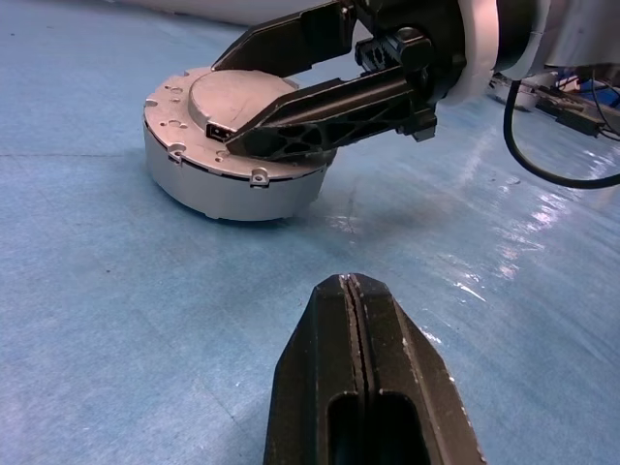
> How far back from the lens is the point at column 33, row 175?
Around 6.4 inches.
> Estimate how far from the lens the point at column 391, row 22 is.
5.6 inches.
> Hey, which is nearer the camera, the point at column 46, row 384 or the point at column 90, row 38?
That would be the point at column 46, row 384.
> Say the depth of the point at column 344, row 237.
7.6 inches.
> How far away does the point at column 275, row 418 sit from the point where this was shot?
Looks like 2.4 inches.
